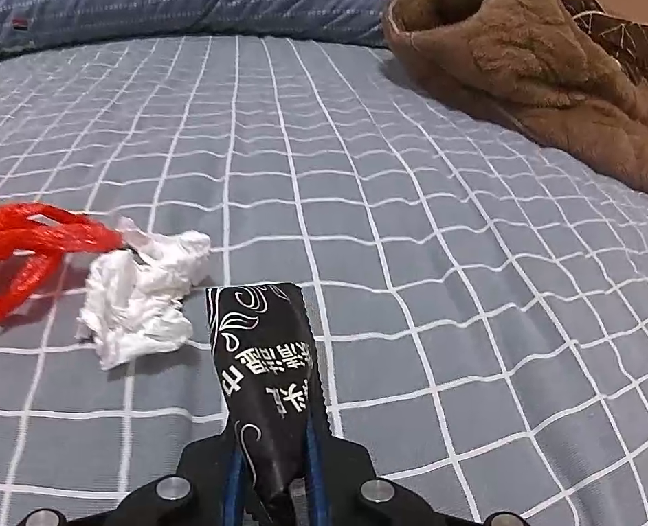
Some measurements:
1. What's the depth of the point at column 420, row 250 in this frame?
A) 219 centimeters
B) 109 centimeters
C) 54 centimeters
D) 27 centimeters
D) 27 centimeters
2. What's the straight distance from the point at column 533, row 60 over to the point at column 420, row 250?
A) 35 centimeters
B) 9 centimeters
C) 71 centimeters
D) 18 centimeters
A) 35 centimeters
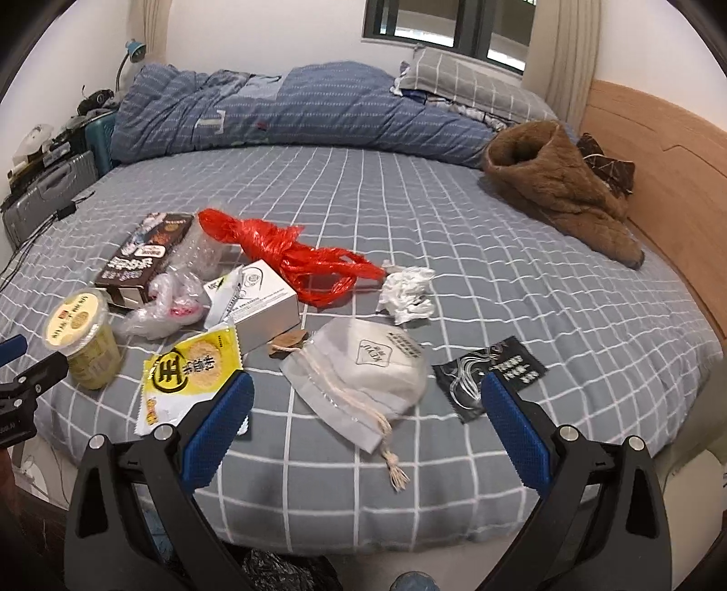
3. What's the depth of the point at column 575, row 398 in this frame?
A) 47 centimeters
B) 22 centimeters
B) 22 centimeters
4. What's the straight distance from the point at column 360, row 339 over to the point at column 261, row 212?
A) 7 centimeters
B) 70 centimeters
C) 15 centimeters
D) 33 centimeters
D) 33 centimeters
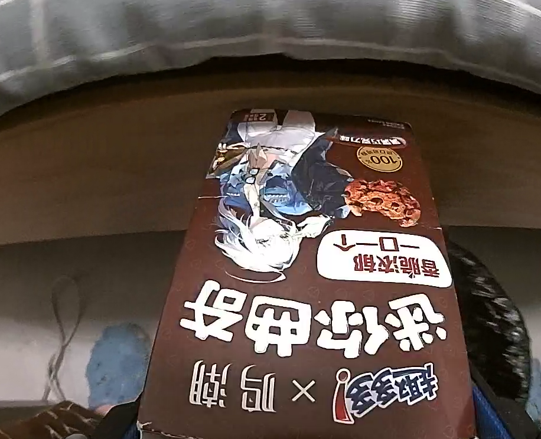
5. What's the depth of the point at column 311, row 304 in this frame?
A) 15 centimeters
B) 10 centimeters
B) 10 centimeters
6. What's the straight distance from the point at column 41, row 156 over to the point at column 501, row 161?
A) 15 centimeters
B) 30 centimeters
B) 30 centimeters
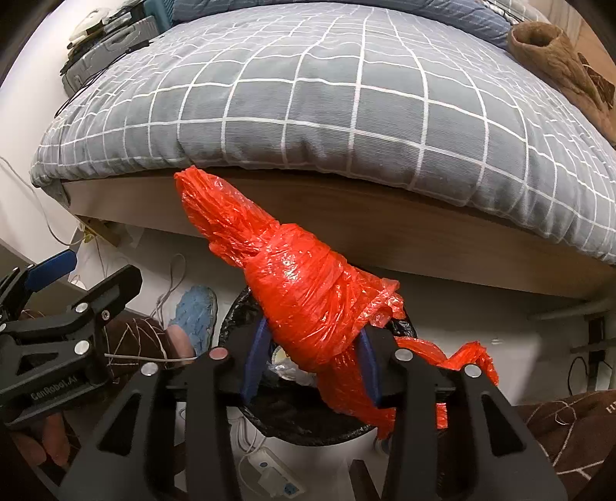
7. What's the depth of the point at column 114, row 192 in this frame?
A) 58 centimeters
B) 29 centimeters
B) 29 centimeters
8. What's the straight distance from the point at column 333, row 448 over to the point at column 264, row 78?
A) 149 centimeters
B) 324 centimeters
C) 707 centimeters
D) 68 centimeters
D) 68 centimeters
